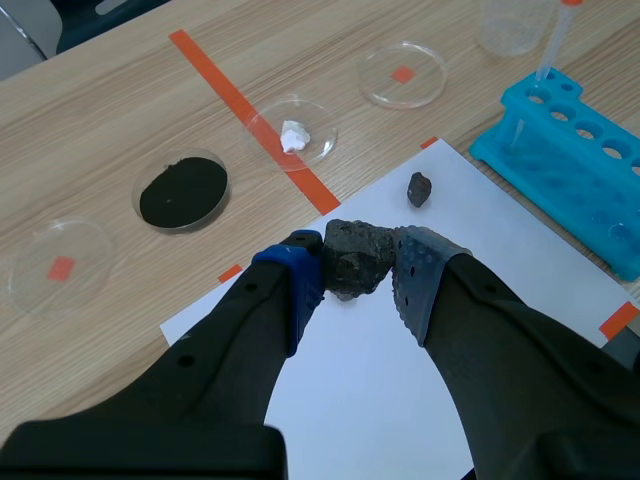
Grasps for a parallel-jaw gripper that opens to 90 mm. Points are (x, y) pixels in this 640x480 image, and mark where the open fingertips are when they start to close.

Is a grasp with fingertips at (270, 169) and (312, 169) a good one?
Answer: No

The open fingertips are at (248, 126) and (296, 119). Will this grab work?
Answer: No

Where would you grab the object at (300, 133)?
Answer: [[271, 146], [321, 136]]

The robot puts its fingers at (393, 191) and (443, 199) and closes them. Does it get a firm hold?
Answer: Yes

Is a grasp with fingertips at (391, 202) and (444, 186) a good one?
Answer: Yes

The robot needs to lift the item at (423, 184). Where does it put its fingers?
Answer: [[394, 190], [442, 200]]

